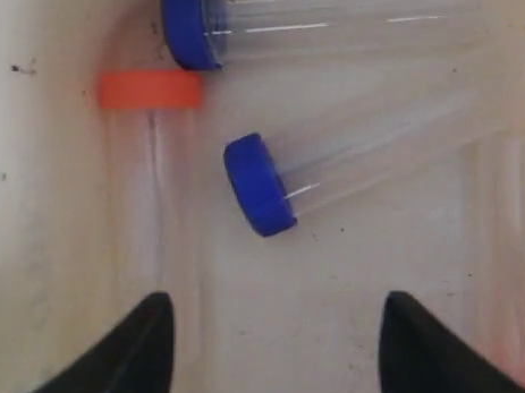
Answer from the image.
What is the two-direction offset between the gripper axis and the orange-capped tube at column 147, row 88, in cm? Round it.
4 to the left; 4 up
How far must the jaws travel forward to reach the level of the orange-capped tube at column 147, row 88, in cm? Round it. Number only.
9
